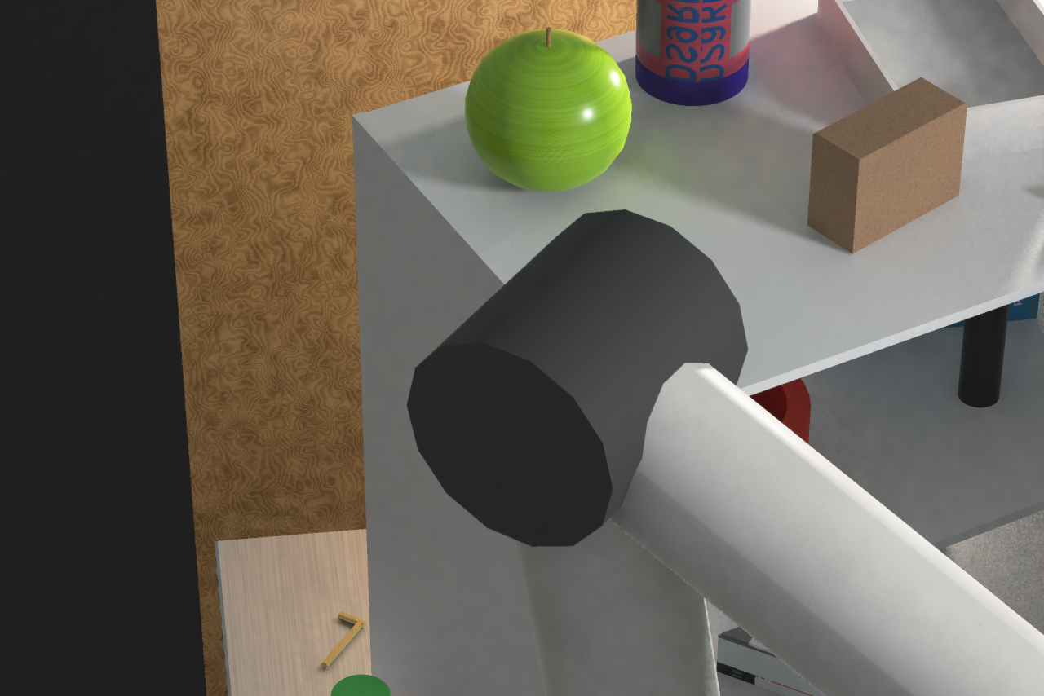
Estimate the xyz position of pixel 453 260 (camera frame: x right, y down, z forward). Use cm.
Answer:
(-3.4, -4.3, 179.3)

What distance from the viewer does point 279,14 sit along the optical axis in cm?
239.2

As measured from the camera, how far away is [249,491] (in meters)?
2.641

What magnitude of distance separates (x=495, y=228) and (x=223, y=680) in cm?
104.3

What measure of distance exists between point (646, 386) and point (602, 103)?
0.277 meters

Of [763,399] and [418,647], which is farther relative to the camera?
[418,647]

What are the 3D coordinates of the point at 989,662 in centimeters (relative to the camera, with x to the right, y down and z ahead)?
(19.3, 13.0, 150.2)

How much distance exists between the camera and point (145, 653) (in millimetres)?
3189

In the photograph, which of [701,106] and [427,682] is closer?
[701,106]

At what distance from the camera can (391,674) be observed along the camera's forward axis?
206.8 centimetres

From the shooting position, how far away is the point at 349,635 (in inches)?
86.39

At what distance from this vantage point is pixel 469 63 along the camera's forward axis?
7.988ft

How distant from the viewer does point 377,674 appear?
208.9 cm

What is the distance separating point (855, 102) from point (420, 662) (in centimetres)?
40.6

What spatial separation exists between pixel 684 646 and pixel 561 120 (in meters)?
0.286

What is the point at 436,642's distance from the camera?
1.983m

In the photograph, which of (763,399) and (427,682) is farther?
(427,682)
